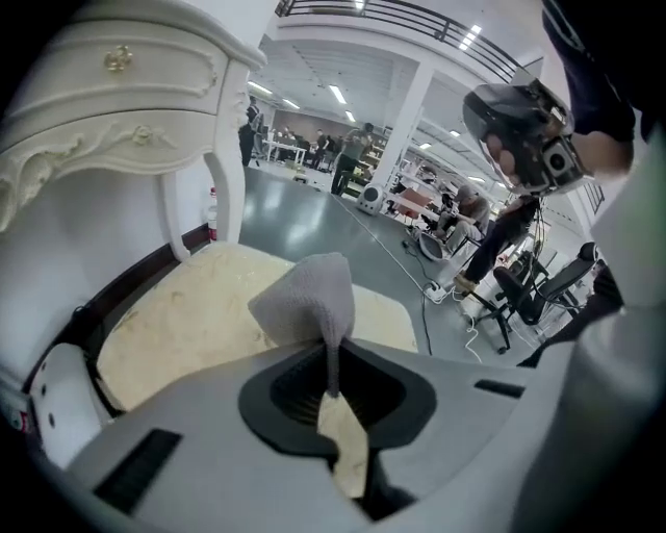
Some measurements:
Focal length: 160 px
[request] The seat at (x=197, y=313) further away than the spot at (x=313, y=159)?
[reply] No.
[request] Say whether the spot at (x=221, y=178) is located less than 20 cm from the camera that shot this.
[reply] No.
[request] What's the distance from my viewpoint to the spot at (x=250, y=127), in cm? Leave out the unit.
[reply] 223
